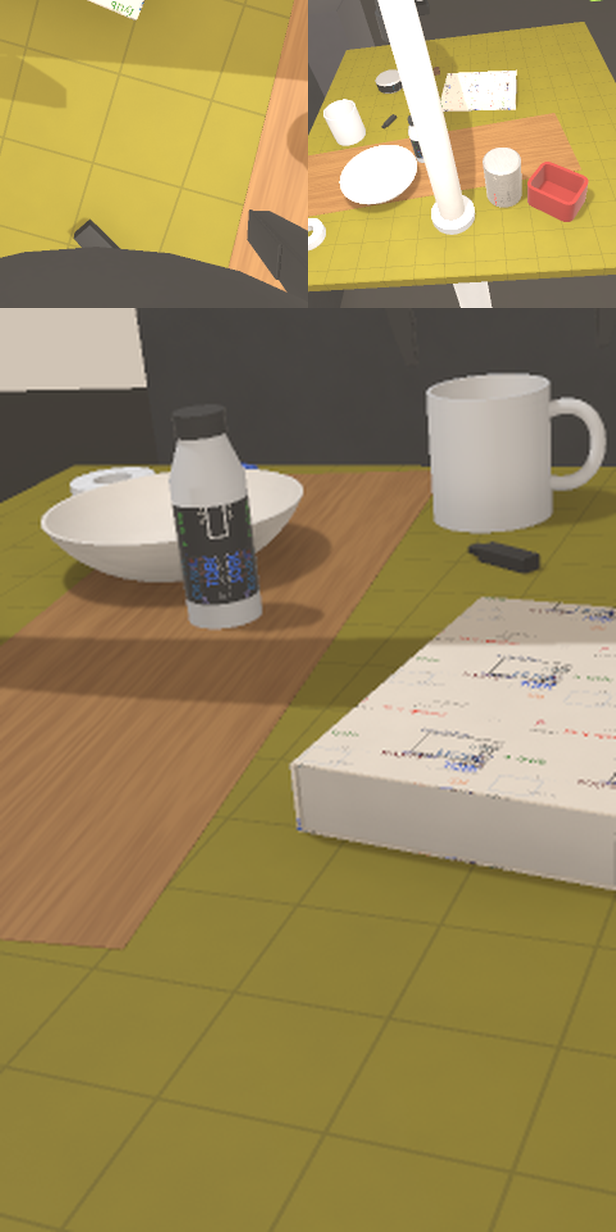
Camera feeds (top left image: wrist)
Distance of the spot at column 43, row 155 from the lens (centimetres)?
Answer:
28.5 cm or so.
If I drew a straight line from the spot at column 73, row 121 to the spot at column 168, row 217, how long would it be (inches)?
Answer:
Just about 3.4 in.
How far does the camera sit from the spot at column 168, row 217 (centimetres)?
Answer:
It's about 30.5 cm away.
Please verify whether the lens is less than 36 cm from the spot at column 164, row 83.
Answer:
yes
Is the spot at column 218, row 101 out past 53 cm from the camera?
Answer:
no
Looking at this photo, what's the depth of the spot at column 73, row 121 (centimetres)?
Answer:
About 28.1 cm from the camera.
